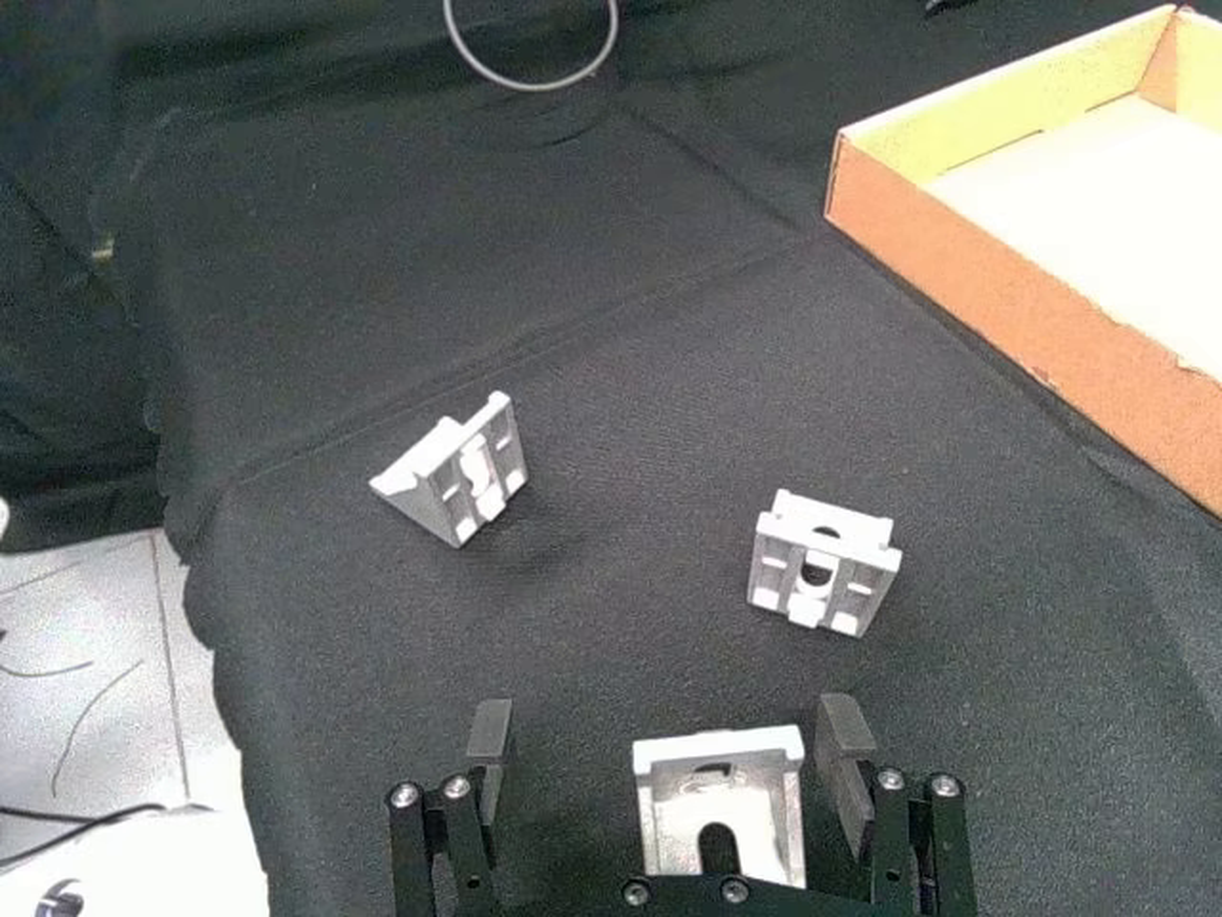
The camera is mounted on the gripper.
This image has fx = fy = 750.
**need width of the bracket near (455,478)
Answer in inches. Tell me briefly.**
I'd say 1.7 inches.

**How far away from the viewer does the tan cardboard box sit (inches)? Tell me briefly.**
Roughly 13.1 inches from the viewpoint.

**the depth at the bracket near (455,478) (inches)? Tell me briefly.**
Looks like 8.3 inches.

